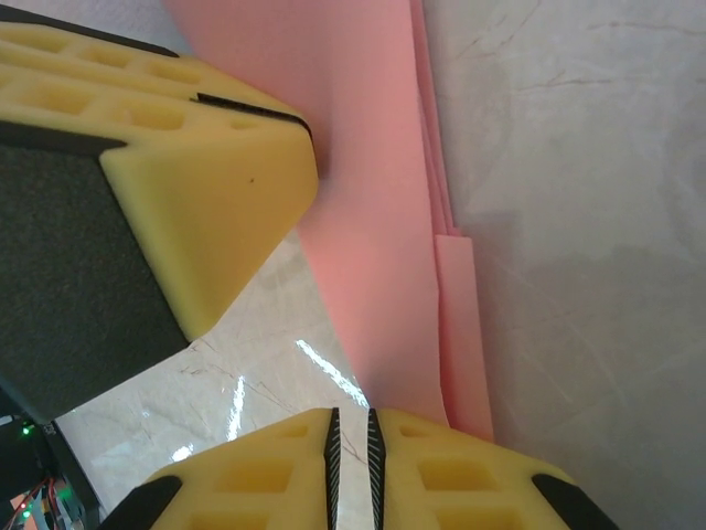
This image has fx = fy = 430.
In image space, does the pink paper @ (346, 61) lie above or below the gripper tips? Above.
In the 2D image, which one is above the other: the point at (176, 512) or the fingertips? The fingertips.
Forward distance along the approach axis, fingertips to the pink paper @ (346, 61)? 20 mm.
